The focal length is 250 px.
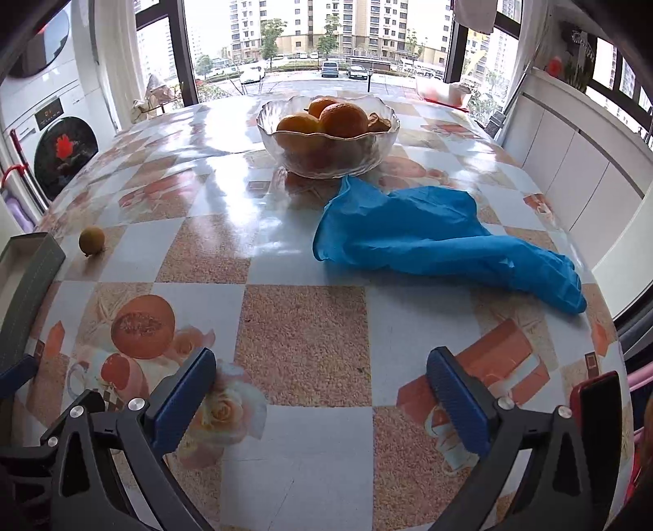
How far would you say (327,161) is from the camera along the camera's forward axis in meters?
0.170

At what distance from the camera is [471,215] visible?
15.6 cm

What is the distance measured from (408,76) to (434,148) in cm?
307.0

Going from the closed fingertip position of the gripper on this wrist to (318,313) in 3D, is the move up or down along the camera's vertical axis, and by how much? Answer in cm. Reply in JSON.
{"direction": "up", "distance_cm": 1.9}

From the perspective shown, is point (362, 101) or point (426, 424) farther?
point (362, 101)

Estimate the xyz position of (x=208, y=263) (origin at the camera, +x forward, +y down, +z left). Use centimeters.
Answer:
(14.8, -1.0, 7.0)

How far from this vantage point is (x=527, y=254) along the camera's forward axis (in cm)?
12.3

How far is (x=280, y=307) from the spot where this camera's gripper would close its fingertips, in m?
0.031

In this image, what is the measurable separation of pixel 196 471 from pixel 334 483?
0.063 metres

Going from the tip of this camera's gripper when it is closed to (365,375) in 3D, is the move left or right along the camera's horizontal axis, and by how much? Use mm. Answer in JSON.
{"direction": "right", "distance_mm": 20}

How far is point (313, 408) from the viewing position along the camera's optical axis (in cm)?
10.1

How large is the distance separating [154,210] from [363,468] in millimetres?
242

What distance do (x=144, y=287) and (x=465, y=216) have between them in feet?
0.750

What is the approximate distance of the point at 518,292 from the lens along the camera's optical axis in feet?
0.439

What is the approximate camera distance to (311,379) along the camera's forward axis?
0.109 m

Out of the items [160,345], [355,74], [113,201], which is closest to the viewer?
[160,345]

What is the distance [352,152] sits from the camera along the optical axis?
0.163m

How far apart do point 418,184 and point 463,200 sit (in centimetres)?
5.3

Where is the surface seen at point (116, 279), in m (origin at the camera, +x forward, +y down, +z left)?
(0.141, 0.000, 0.151)

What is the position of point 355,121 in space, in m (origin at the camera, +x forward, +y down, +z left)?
(0.163, -0.121, -0.027)

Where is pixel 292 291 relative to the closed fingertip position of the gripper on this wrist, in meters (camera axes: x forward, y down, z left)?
(0.007, -0.030, 0.016)

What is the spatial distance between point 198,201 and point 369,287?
156mm

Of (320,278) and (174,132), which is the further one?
(174,132)

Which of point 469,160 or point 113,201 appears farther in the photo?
point 469,160

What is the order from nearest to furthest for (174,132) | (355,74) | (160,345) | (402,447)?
(402,447)
(160,345)
(174,132)
(355,74)

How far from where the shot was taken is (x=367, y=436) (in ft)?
0.305

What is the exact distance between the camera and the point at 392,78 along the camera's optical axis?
2.277 meters
